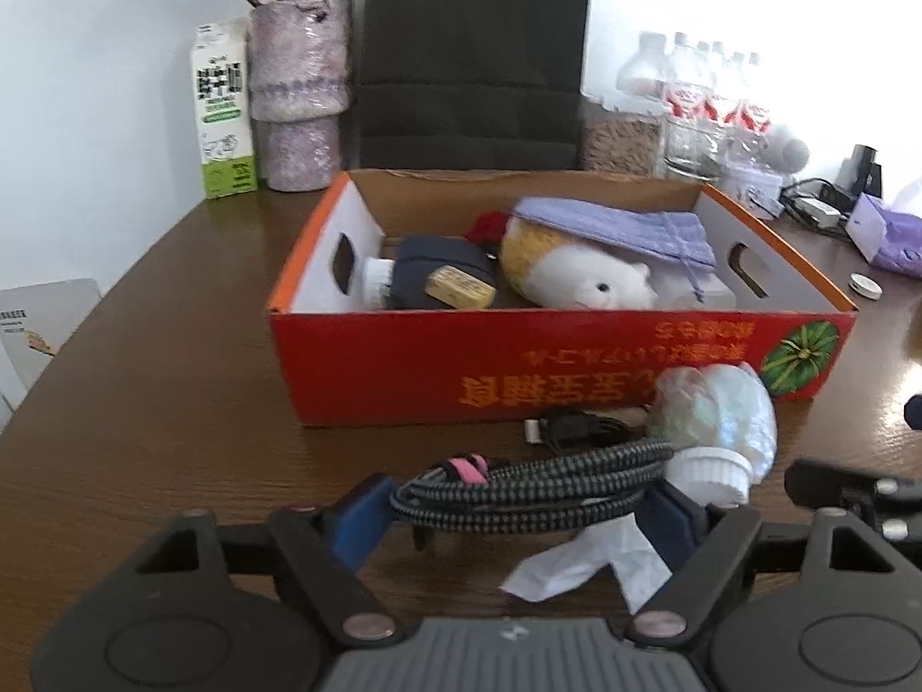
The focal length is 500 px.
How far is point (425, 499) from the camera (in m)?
0.124
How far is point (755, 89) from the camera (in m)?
0.590
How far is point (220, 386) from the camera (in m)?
0.264
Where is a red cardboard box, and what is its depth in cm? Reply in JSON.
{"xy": [353, 366], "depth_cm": 22.1}
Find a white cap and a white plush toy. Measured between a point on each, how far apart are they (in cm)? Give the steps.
White cap: at (707, 473), depth ≈ 19.5 cm
White plush toy: at (559, 269), depth ≈ 30.9 cm
Difference across the image ≈ 11.7 cm
Depth difference = 30.9 - 19.5 = 11.4 cm
Distance = sqrt(difference across the image^2 + depth difference^2) = sqrt(11.7^2 + 11.4^2) = 16.3 cm
